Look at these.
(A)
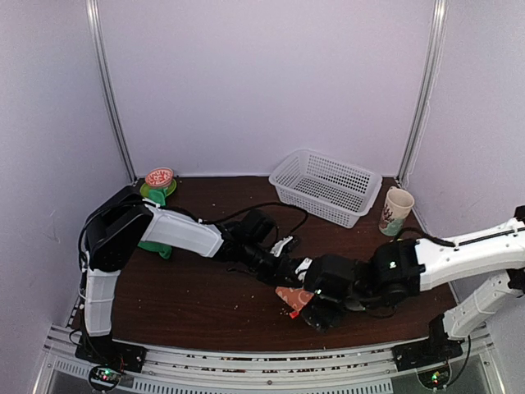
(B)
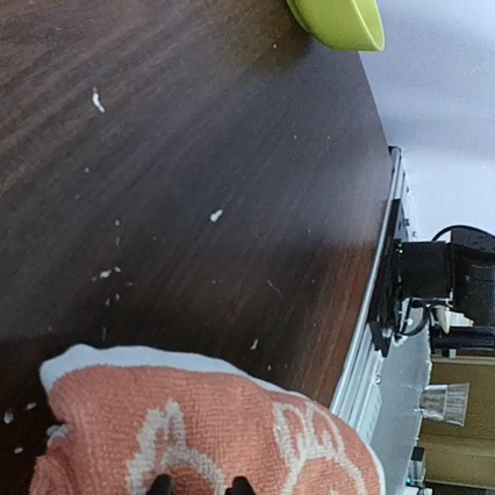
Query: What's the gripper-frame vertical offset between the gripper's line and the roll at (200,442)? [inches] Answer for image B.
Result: up: 0.5
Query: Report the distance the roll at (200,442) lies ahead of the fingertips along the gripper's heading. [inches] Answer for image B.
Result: 0.3
